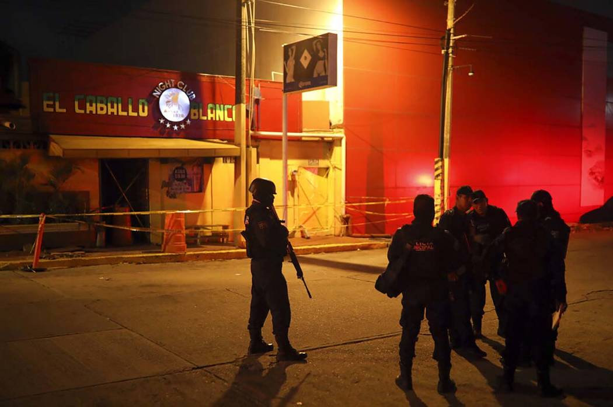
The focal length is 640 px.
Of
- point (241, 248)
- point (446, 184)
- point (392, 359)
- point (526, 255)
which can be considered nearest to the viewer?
point (526, 255)

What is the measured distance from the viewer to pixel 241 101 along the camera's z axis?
52.3 ft

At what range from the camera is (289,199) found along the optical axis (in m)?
19.3

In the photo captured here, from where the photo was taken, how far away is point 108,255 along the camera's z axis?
14.1m

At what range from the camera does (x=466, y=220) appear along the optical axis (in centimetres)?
738

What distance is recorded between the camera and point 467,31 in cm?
2338

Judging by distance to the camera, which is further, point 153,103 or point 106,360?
point 153,103

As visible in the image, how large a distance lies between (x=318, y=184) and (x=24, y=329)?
12973mm

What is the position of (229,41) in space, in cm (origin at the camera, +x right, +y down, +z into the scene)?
(-254, -537, 2131)

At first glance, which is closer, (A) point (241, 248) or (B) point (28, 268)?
(B) point (28, 268)

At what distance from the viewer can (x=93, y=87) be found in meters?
16.2

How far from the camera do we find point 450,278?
588cm

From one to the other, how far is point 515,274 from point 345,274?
7137mm

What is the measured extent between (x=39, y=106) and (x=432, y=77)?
12801mm

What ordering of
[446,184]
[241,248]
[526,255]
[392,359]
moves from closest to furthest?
1. [526,255]
2. [392,359]
3. [241,248]
4. [446,184]

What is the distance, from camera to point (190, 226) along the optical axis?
17.4 metres

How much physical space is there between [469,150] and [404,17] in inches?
213

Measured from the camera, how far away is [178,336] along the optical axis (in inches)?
300

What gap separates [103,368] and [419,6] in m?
18.4

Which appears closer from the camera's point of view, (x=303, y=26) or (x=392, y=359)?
(x=392, y=359)

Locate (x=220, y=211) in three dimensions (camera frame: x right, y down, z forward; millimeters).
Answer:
(-2067, 183, 15562)

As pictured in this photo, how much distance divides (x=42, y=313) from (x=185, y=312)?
190 centimetres

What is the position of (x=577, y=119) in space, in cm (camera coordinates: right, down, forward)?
(1143, -353, 2720)
